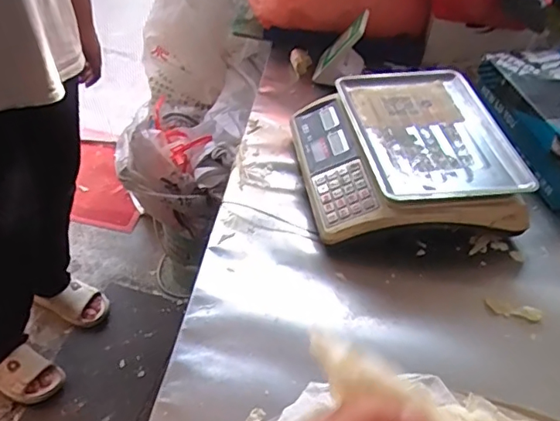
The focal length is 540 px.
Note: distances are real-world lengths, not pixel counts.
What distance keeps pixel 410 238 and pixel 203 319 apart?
13.97 inches

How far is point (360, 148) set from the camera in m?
0.887

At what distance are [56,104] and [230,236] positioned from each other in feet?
1.496

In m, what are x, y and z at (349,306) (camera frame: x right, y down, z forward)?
(0.099, 0.137, 0.782)

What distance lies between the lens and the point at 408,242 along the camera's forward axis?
86.9cm

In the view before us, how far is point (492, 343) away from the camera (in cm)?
75.4

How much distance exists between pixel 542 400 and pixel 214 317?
440mm

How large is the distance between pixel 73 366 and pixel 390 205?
1.181 m

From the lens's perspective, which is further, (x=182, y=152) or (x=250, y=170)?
(x=182, y=152)

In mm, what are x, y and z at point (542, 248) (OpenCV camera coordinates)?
(437, 62, 907)

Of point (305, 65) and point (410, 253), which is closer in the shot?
point (410, 253)

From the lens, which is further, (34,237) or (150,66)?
(150,66)

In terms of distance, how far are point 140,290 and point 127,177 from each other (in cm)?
49.1

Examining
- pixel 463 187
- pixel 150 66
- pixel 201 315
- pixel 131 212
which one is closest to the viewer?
pixel 201 315

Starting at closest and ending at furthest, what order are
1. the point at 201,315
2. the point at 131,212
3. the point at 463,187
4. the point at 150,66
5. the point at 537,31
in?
the point at 201,315 < the point at 463,187 < the point at 537,31 < the point at 150,66 < the point at 131,212

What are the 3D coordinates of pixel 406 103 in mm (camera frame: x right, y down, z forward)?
(230, -194, 989)

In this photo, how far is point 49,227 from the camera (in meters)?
1.227

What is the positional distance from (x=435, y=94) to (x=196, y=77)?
79.6cm

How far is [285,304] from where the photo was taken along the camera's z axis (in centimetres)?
76.8

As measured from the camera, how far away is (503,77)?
1.040 m

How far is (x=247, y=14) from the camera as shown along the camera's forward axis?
142.7 cm

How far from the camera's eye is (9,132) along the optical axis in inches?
39.75

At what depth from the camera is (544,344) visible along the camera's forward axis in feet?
2.476
